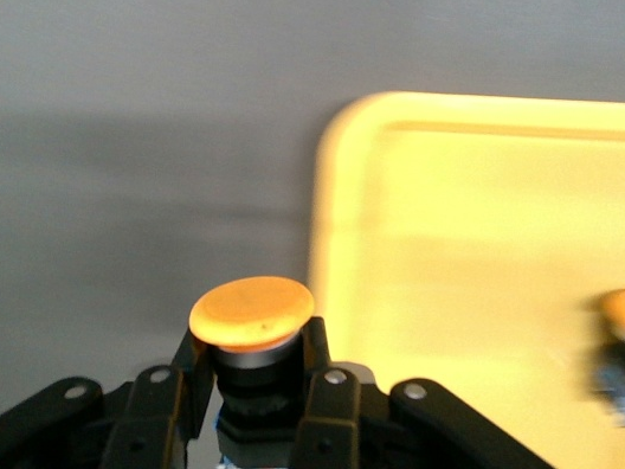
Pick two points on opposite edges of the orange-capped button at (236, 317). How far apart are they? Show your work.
Physical size ≈ 3.9 cm
Endpoints: (190, 327), (314, 302)
Apparent size = √((314 − 190)² + (327 − 302)²) = 126 px
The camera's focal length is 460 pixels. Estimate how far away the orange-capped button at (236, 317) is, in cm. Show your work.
Distance = focal length × physical size ÷ apparent size = 460 × 3.9 ÷ 126 = 14.2 cm
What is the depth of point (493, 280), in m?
0.286
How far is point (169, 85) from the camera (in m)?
0.265
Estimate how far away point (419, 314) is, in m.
0.296
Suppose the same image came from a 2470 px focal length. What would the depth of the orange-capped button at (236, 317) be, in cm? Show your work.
Distance = focal length × physical size ÷ apparent size = 2470 × 3.9 ÷ 126 = 76.5 cm
